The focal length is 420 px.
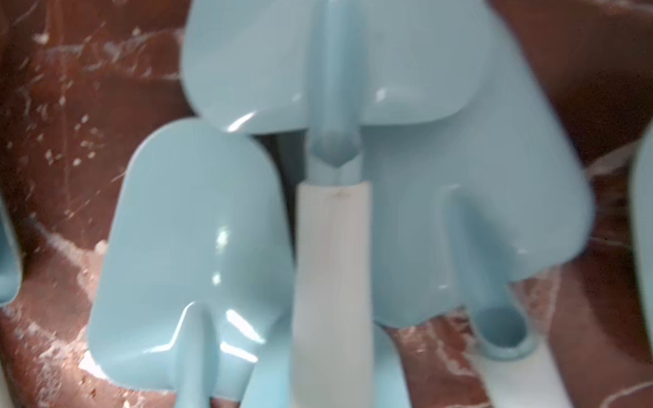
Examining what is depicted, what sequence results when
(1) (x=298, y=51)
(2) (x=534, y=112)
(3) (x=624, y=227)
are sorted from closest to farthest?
(1) (x=298, y=51) < (2) (x=534, y=112) < (3) (x=624, y=227)

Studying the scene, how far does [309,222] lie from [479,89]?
5.2cm

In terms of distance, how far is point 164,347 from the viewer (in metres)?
0.124

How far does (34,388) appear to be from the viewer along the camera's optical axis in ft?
0.443

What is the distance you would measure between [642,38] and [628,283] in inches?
2.59

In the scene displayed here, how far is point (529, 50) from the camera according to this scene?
0.140 meters

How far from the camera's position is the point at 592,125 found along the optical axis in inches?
5.71

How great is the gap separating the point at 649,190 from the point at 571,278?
35mm

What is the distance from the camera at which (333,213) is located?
10.9cm

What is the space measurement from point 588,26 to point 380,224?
7.6 centimetres

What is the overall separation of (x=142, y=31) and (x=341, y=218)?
0.269ft

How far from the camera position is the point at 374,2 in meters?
0.111

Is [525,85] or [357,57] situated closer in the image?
[357,57]

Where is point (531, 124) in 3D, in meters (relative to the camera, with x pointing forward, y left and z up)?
(0.127, -0.050, 0.018)

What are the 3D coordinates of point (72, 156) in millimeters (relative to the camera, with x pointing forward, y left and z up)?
(126, 85, 15)

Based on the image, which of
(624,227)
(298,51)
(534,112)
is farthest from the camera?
(624,227)

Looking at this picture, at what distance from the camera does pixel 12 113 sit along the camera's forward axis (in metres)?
0.121

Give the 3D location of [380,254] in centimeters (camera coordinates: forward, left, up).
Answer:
(12.3, -1.4, -1.3)

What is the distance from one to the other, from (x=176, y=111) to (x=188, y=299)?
56 millimetres

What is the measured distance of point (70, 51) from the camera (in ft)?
0.397

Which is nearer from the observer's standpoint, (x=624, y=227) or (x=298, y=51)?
(x=298, y=51)

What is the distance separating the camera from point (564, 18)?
13.9 cm

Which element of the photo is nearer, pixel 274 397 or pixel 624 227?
pixel 274 397
